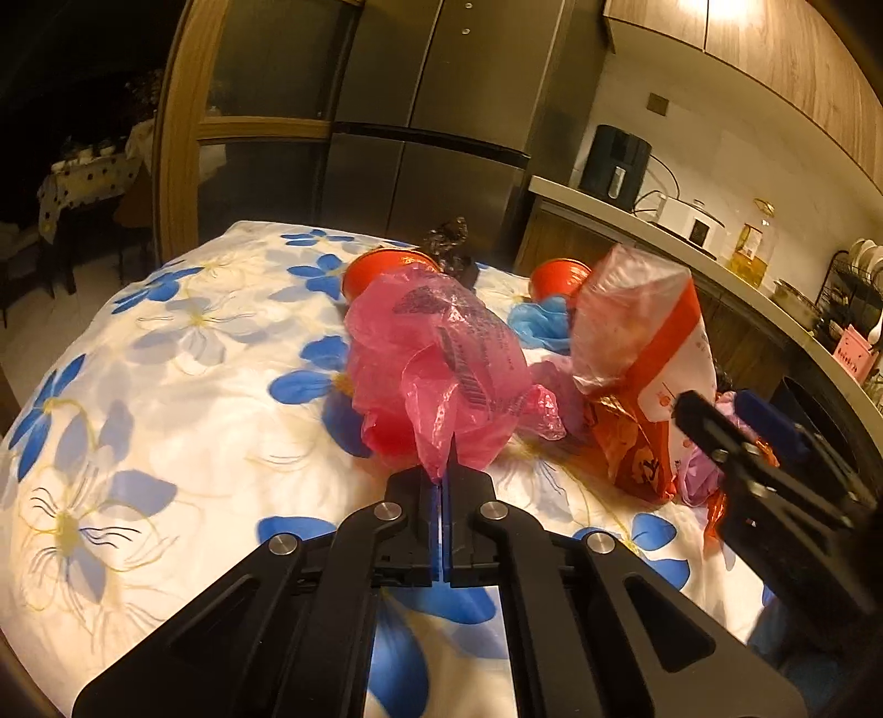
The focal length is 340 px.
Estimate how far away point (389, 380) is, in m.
0.113
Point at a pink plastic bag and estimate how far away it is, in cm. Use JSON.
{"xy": [434, 367], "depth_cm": 10.3}
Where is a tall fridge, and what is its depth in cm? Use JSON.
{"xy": [461, 100], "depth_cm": 72.4}
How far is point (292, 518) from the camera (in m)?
0.125
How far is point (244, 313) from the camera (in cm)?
23.5
